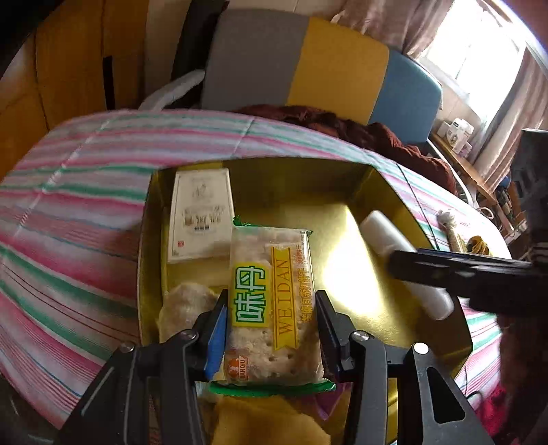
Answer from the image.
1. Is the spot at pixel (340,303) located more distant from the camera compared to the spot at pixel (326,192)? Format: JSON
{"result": false}
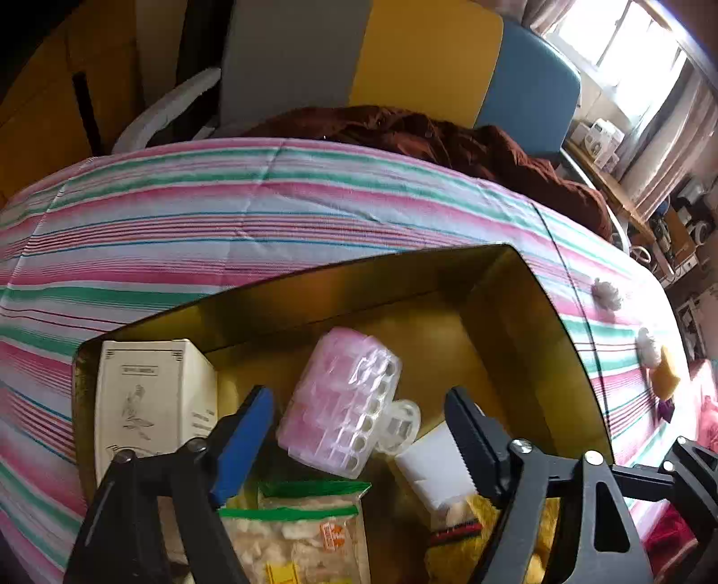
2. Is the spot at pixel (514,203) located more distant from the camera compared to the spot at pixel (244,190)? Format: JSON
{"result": true}
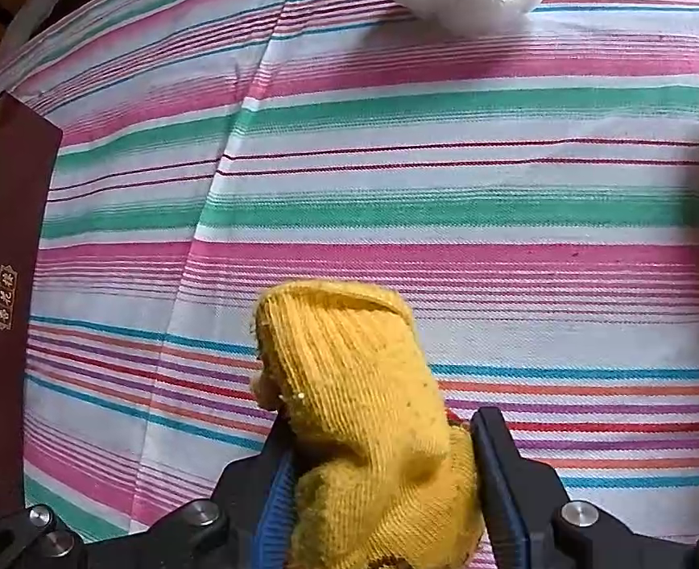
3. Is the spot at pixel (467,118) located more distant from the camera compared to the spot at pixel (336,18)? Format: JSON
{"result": false}
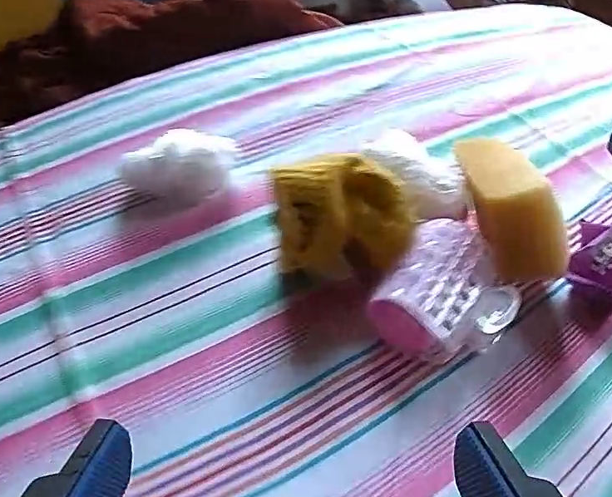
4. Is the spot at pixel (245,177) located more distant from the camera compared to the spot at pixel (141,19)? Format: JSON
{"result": false}
